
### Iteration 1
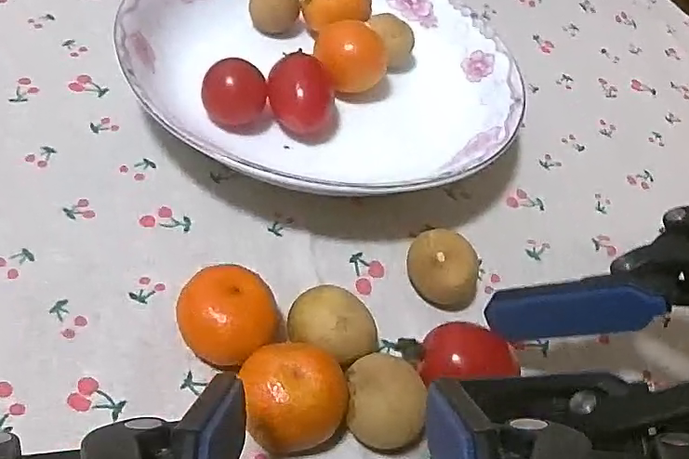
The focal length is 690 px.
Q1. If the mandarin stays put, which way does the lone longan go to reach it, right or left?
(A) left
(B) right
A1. A

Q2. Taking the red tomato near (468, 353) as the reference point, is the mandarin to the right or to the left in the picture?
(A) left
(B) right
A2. A

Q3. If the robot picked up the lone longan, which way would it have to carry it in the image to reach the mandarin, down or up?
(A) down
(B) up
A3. A


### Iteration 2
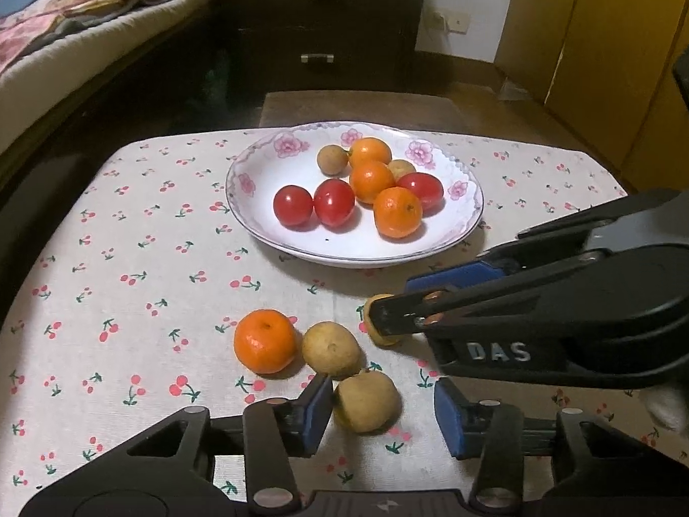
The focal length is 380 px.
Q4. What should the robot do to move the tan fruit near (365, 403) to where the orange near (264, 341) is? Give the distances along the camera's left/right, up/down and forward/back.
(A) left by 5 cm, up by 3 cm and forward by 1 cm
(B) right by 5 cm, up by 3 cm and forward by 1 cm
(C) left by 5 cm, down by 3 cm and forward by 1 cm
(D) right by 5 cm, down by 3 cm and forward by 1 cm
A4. A

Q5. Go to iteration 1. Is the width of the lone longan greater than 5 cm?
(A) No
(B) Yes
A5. A

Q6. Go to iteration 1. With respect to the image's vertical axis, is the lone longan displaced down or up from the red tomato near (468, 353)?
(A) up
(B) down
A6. A

